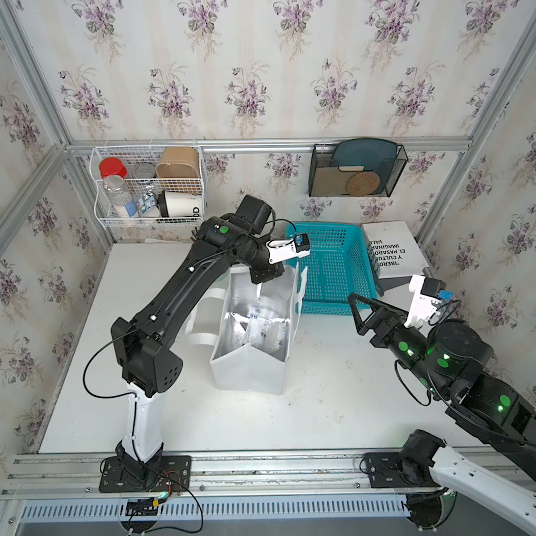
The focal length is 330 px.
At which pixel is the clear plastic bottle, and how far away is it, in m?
(118, 198), 0.933 m
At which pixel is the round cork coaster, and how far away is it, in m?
(358, 184), 0.993 m
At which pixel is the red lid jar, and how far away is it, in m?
(109, 166), 0.940 m
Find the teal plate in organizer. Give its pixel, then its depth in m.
(368, 155), 0.945 m
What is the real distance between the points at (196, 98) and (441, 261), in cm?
97.4
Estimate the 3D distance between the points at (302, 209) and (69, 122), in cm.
76.8
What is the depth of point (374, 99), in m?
0.903
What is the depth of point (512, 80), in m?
0.821
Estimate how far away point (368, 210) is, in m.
1.190
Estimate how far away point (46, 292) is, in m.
0.910
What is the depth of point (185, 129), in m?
0.959
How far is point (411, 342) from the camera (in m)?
0.527
